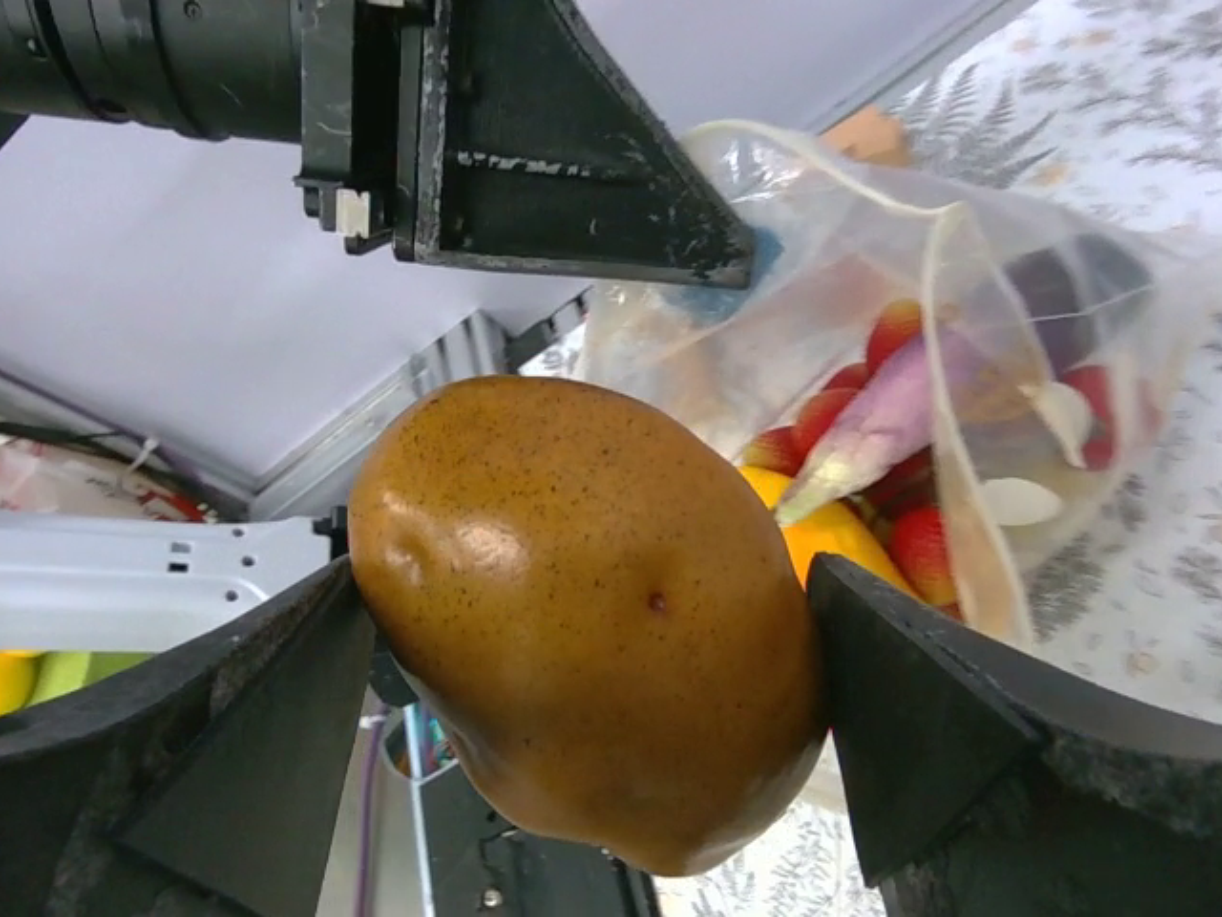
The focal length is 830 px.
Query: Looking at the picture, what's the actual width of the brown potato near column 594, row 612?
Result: Width-wise, the brown potato near column 594, row 612 comes in at 5.7 centimeters.
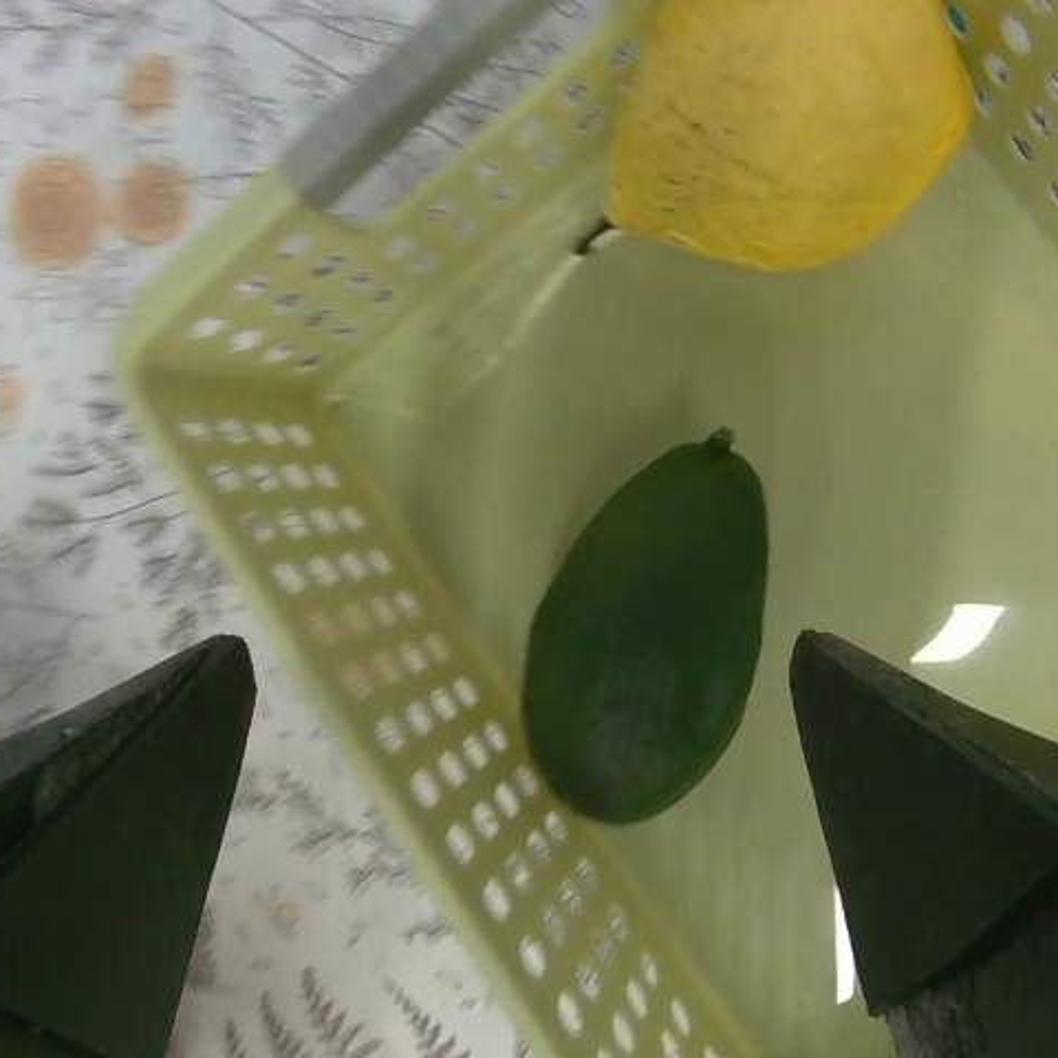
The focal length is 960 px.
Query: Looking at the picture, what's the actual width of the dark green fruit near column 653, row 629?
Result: Width-wise, the dark green fruit near column 653, row 629 comes in at 5.3 centimeters.
